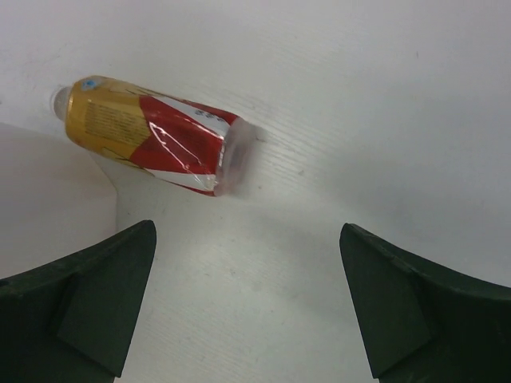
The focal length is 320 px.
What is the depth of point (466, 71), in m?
0.239
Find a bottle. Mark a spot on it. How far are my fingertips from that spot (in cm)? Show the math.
Where the fingertips would meet: pixel (247, 230), depth: about 14.9 cm
Bottle: pixel (190, 144), depth: about 22.8 cm
Forward = object depth - fingertip depth = 22.8 - 14.9 = 7.9 cm
Right of the fingertips: about -4.3 cm
Down from the fingertips: about -5.2 cm
Straight-line distance = sqrt(forward^2 + right^2 + down^2) = sqrt(7.9^2 + (-4.3)^2 + (-5.2)^2) = 10.4 cm
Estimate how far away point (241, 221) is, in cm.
28.6
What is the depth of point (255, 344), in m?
0.290
